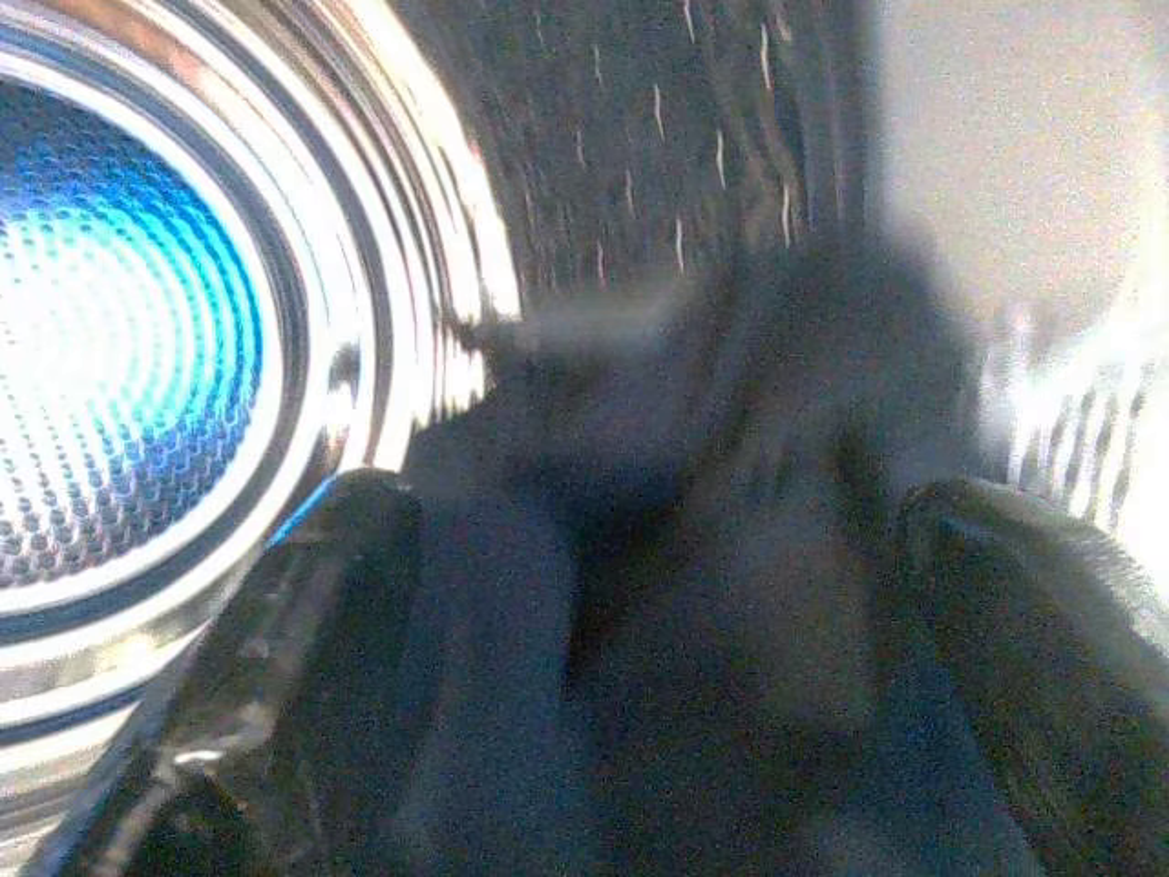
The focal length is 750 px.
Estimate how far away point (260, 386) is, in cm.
49.3
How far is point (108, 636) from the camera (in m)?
0.456
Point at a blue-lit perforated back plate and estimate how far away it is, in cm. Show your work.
Position in the image: (132, 338)
Edges: (131, 139), (131, 549)
Size in pixels = 549 - 139 = 410 px
True size: about 25.6 cm
Distance = focal length * true size / size in pixels = 750 * 25.6 / 410 = 46.8 cm
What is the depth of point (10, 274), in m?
0.443
